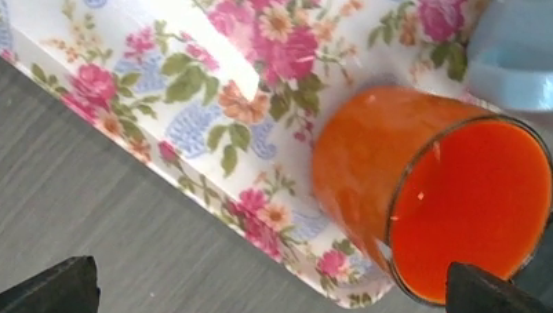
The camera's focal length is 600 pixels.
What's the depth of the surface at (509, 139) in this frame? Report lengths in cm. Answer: It's roughly 25.8 cm from the lens.
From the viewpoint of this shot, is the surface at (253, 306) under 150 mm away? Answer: No
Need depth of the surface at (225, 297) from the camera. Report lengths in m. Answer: Looks like 0.322 m.
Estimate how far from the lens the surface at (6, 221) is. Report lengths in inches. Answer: Maybe 10.6 in.
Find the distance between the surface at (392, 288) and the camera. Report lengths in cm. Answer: I'd say 36.4 cm.
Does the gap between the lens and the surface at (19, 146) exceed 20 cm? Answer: Yes
